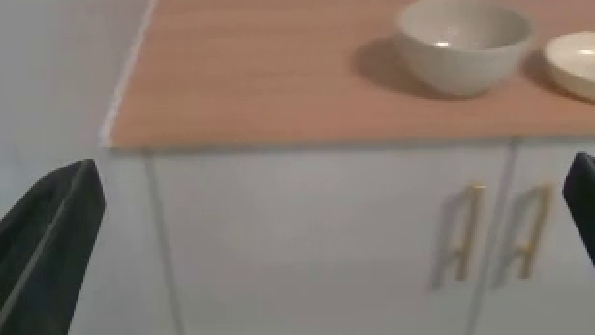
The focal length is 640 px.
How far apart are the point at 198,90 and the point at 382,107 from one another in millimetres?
195

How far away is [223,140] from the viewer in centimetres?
62.4

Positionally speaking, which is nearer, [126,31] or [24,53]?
[24,53]

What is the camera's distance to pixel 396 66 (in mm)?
717

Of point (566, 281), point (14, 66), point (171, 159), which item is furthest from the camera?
point (566, 281)

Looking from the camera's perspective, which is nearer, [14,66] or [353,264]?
[14,66]

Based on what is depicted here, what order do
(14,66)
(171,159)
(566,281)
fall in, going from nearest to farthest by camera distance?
(14,66)
(171,159)
(566,281)

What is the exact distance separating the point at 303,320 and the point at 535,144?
13.93 inches

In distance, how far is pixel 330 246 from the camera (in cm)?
72.9

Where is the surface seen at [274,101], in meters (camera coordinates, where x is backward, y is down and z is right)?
(-0.658, -0.067, -0.024)

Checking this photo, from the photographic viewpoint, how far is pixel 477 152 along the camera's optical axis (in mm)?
666

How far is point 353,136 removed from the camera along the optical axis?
2.079ft

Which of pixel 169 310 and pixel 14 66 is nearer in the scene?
pixel 14 66

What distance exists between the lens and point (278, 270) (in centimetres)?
74.5

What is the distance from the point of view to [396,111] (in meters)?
0.647

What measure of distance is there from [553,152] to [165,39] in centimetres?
46.1

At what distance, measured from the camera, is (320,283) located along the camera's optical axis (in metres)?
0.765

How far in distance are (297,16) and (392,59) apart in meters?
0.167

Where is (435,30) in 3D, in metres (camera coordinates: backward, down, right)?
(-0.730, -0.156, 0.156)

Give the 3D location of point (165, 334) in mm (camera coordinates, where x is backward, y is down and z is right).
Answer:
(-789, 211, -167)

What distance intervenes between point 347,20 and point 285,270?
331 mm

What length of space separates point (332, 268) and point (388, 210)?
0.105 meters

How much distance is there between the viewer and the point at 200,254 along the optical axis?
2.353 feet
